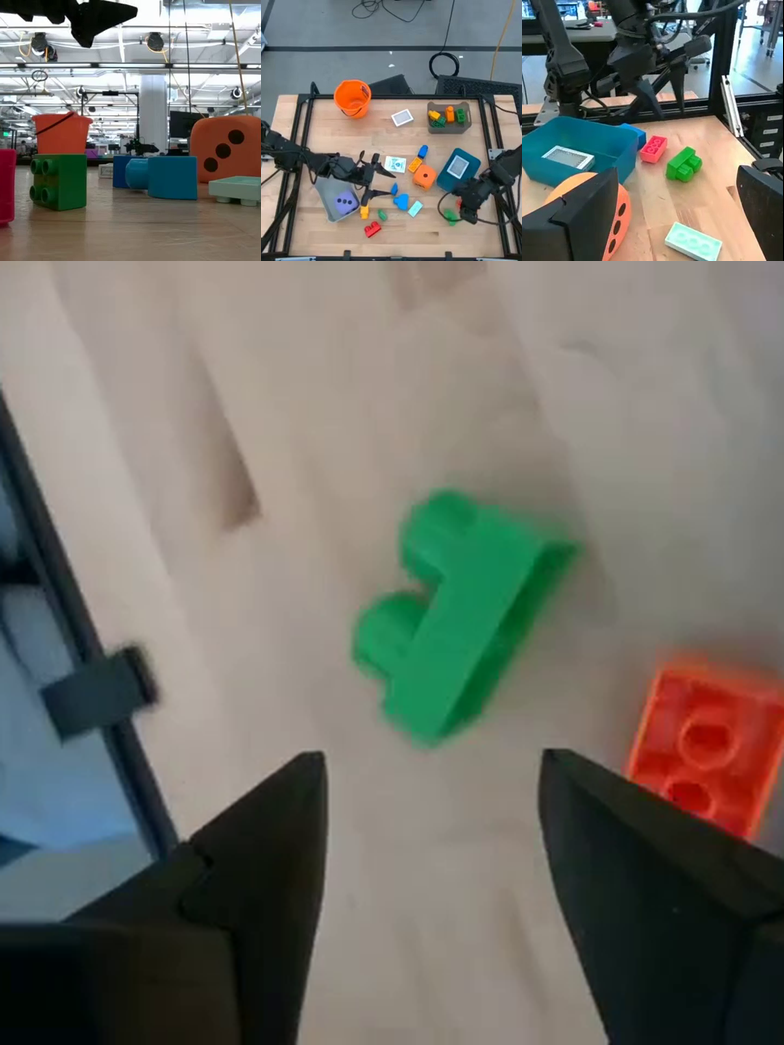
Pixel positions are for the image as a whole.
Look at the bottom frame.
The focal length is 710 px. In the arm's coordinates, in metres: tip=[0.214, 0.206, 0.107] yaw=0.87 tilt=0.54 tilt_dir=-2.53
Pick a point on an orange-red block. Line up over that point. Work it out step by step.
Orange-red block: pixel (715, 748)
Where the gripper would land: (584, 651)
Gap right in the picture ≈ 0.036 m
Gap up in the picture ≈ -0.017 m
Picture right, in the arm's axes = (cos(yaw), sin(yaw)) = (cos(0.87), sin(0.87)) = (0.645, 0.764)
Picture up, in the arm's axes = (-sin(yaw), cos(yaw)) = (-0.764, 0.645)
Move = gap right × picture right + gap up × picture up = 0.036 × (0.645, 0.764) + (-0.017) × (-0.764, 0.645) = (0.036, 0.017) m
Goal = tip + move = (0.214, 0.206) + (0.036, 0.017) = (0.250, 0.223) m
Length of the move = √(0.036² + 0.017²) = 0.040 m
Lined up before moving (within 0.02 m)? 0.040 ≥ 0.02, so no
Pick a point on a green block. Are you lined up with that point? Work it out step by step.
Green block: pixel (457, 631)
Where the gripper would land: (584, 651)
Gap right in the picture ≈ -0.024 m
Gap up in the picture ≈ 0.008 m
Picture right, in the arm's axes = (cos(yaw), sin(yaw)) = (cos(0.87), sin(0.87)) = (0.645, 0.764)
Picture up, in the arm's axes = (-sin(yaw), cos(yaw)) = (-0.764, 0.645)
Move = gap right × picture right + gap up × picture up = -0.024 × (0.645, 0.764) + 0.008 × (-0.764, 0.645) = (-0.022, -0.013) m
Goal = tip + move = (0.214, 0.206) + (-0.022, -0.013) = (0.192, 0.193) m
Length of the move = √((-0.022)² + (-0.013)²) = 0.026 m
Lined up (within 0.02 m)? 0.026 ≥ 0.02, so no
